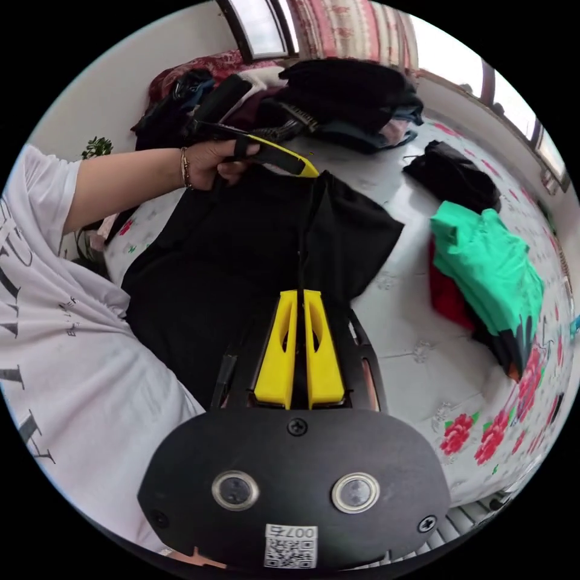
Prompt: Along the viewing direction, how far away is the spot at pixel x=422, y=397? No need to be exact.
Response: around 0.17 m

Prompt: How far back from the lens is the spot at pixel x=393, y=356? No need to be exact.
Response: around 0.19 m

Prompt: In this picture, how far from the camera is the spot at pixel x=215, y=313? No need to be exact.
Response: around 0.25 m

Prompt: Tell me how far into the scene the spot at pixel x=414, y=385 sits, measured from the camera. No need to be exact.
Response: around 0.17 m

